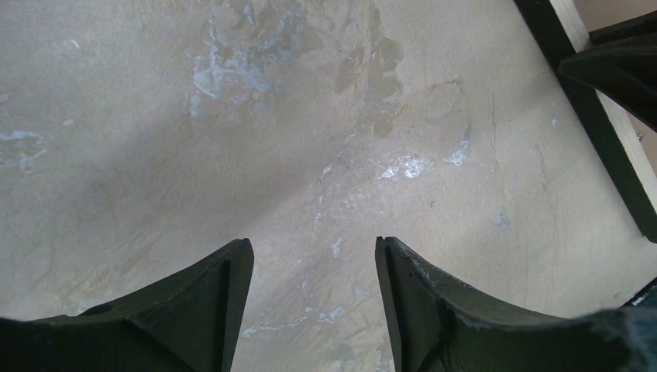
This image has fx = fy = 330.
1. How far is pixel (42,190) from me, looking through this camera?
15.7cm
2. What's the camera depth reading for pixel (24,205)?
15.6cm
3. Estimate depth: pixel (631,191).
28.4cm
